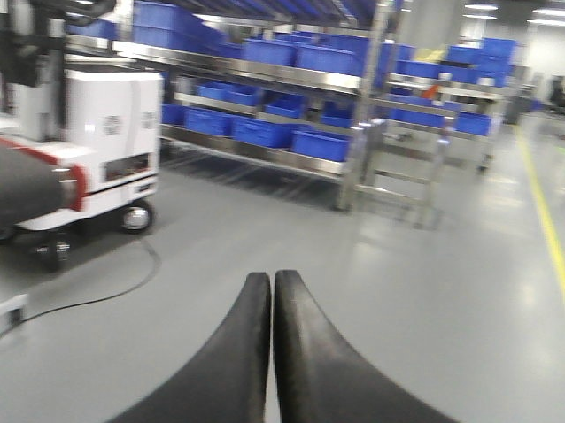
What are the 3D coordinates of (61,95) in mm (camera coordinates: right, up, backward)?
(-888, 469, -1735)

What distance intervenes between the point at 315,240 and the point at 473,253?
0.93 meters

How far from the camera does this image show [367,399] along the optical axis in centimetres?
6.4

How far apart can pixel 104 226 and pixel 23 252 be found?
38.2cm

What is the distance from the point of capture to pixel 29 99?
5.760ft

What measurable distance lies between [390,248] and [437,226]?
629 mm

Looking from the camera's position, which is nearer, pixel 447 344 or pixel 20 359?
pixel 20 359

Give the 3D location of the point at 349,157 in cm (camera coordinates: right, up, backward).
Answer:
(44.1, 35.8, -286.3)

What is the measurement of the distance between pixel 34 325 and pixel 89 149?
28.38 inches

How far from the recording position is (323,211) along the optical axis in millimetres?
2928

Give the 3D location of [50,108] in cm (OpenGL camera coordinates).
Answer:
(-94.3, 42.0, -175.3)

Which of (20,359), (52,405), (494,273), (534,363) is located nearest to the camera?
(52,405)

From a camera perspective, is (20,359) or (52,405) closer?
(52,405)

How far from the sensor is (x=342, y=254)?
2345 mm

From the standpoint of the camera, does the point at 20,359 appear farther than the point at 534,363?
No

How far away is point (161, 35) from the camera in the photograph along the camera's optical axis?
3.08m

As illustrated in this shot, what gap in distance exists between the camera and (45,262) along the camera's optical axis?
183.2 centimetres

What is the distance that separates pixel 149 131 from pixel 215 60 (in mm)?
1099

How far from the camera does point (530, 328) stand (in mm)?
1907

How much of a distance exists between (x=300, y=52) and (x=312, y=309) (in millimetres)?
2789

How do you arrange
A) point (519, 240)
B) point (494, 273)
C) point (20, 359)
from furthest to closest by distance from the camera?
point (519, 240)
point (494, 273)
point (20, 359)

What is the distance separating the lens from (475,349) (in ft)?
5.64

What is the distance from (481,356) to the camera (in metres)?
1.68
